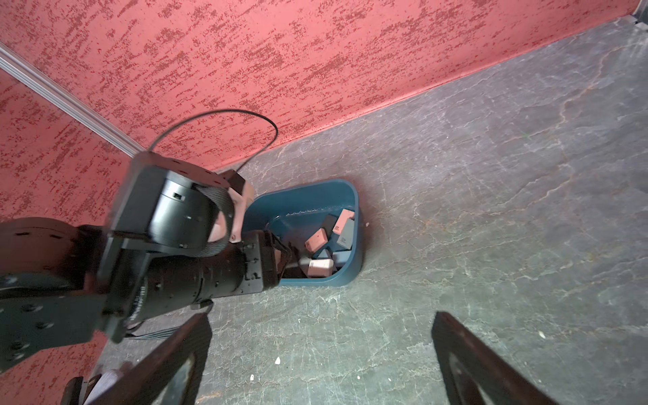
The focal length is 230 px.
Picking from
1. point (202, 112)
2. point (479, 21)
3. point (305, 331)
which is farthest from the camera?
point (202, 112)

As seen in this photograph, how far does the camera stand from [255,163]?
0.67 metres

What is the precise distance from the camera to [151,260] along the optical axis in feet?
0.58

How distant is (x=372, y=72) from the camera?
49.9cm

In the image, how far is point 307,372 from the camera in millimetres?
314

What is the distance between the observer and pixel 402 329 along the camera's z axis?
29.1 cm

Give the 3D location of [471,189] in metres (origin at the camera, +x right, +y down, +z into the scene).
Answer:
(0.230, -0.013, 0.344)

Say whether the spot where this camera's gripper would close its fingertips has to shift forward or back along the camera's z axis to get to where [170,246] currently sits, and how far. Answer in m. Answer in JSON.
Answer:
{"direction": "forward", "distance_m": 0.071}

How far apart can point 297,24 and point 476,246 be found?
0.47 m

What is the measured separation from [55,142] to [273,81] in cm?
58.2

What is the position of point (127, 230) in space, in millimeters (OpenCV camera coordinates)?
(-136, 21, 161)

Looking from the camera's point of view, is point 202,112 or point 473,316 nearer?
point 473,316

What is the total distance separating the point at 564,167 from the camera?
0.991 feet

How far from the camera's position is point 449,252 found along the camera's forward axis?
312 mm

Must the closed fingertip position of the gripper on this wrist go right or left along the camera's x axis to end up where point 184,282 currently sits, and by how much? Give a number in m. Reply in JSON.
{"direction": "left", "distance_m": 0.116}

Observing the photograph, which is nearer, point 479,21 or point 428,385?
point 428,385

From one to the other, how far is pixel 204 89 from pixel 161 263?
1.677 ft

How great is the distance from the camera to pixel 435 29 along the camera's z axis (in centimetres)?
42.8

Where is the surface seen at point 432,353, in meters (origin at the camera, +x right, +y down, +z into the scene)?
(0.132, 0.169, 0.265)

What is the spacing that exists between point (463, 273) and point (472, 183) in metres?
0.13

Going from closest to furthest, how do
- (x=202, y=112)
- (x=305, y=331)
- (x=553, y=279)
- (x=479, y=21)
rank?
(x=553, y=279)
(x=305, y=331)
(x=479, y=21)
(x=202, y=112)

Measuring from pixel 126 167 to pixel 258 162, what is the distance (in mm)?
434

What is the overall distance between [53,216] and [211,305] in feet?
2.07

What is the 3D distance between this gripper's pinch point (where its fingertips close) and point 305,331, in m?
0.29

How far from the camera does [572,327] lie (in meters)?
0.23

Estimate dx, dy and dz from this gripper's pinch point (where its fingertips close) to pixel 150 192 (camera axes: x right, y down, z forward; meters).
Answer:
(-0.122, -0.055, 0.067)
